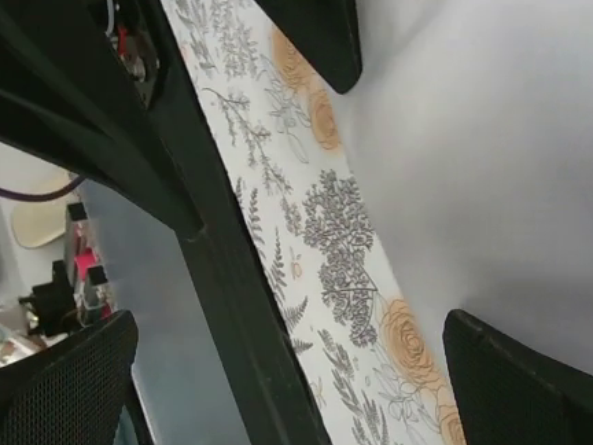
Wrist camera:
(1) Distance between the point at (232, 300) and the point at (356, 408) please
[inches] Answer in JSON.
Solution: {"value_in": 5.6}
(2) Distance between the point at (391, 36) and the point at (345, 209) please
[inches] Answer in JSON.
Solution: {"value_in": 3.6}
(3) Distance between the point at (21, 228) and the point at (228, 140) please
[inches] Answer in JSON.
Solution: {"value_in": 81.0}
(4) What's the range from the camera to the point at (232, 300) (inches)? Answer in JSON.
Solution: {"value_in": 15.3}
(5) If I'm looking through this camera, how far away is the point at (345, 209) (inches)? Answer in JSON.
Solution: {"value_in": 9.8}
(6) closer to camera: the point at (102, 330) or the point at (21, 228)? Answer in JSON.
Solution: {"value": "point at (102, 330)"}
